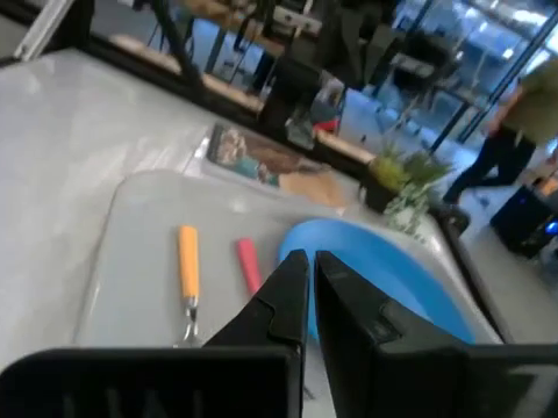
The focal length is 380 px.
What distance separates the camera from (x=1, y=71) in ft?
1.588

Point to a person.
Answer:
(542, 105)

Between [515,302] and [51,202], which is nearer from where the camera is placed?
[51,202]

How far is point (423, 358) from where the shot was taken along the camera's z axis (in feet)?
0.134

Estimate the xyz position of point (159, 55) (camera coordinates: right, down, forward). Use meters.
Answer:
(-0.235, -0.304, 0.745)

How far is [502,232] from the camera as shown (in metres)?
3.461

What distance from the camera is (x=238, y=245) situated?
1.339ft

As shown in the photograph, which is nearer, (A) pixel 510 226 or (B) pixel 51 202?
(B) pixel 51 202

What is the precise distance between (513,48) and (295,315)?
512.2cm

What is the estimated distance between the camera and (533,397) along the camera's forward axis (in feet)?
0.119

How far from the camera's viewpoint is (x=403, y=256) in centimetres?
49.2

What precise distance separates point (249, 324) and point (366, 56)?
307 millimetres

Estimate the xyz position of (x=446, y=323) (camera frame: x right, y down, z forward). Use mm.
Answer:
(199, 135, 443)

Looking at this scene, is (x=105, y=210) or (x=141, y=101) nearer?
(x=105, y=210)

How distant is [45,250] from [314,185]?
0.387 meters

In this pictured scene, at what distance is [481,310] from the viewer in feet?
1.743

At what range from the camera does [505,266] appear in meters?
3.040

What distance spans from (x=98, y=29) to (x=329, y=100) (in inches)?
17.67
